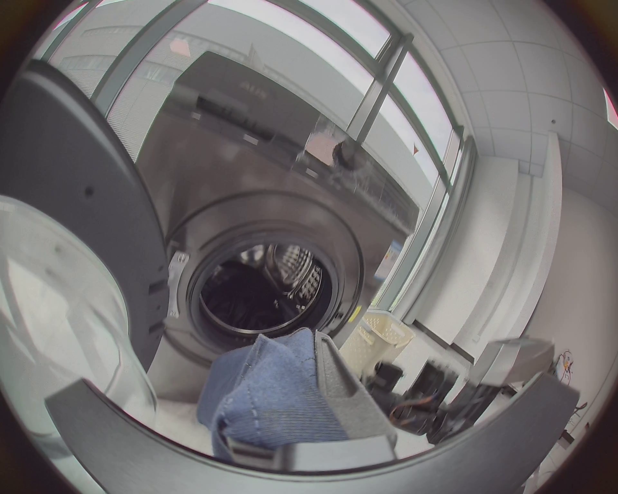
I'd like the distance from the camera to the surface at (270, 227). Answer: Somewhere near 10.6 inches.
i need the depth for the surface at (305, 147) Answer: Estimated at 9.0 inches.
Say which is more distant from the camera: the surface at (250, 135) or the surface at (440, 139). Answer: The surface at (440, 139) is the more distant one.
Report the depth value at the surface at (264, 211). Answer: Its depth is about 10.0 inches.
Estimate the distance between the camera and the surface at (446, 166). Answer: Approximately 66.6 inches.
